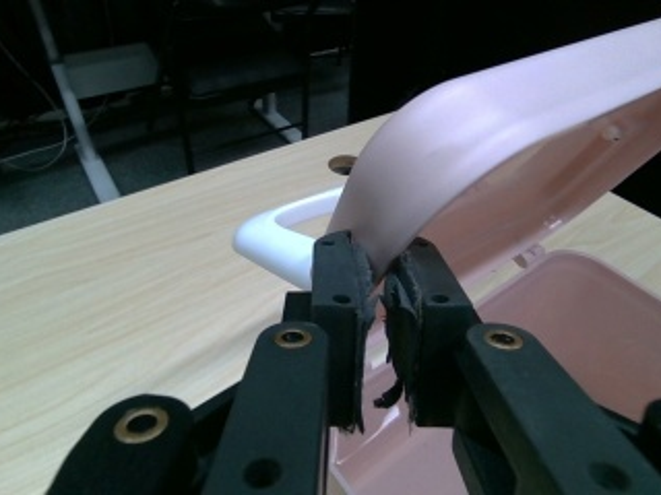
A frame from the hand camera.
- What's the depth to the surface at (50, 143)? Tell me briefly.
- Depth: 178.0cm.
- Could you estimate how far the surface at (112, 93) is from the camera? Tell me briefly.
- The camera is 190.3cm from the surface at (112, 93).
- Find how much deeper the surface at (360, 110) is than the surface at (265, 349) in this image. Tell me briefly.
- Estimated 147.8cm.
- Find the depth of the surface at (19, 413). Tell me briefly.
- The surface at (19, 413) sits about 32.6cm away.
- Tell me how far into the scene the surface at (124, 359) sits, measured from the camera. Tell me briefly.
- That's 36.2cm.
